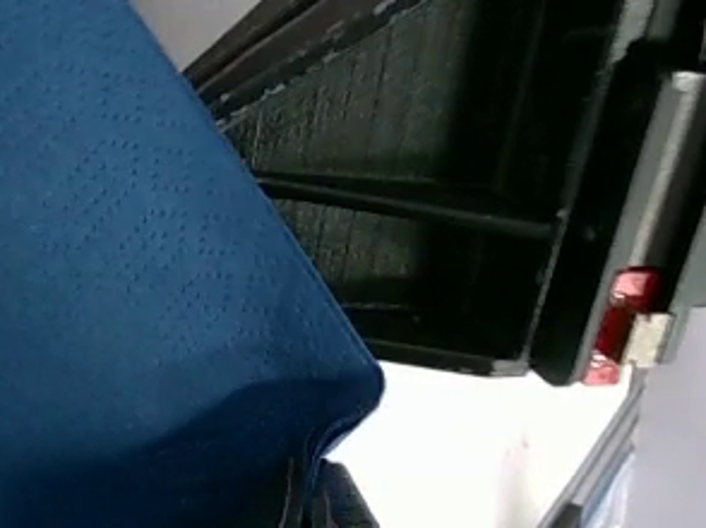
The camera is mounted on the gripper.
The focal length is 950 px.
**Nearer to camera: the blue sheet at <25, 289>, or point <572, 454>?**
the blue sheet at <25, 289>

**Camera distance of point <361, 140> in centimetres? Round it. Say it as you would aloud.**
fourteen centimetres

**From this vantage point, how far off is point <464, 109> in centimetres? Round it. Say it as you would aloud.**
fourteen centimetres

